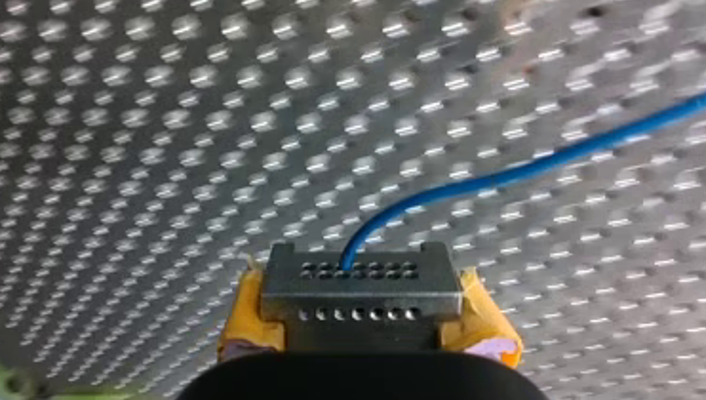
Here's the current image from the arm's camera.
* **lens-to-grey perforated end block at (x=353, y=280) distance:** 13.2 centimeters
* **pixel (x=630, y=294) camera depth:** 25.0 centimeters
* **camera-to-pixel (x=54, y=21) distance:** 22.7 centimeters
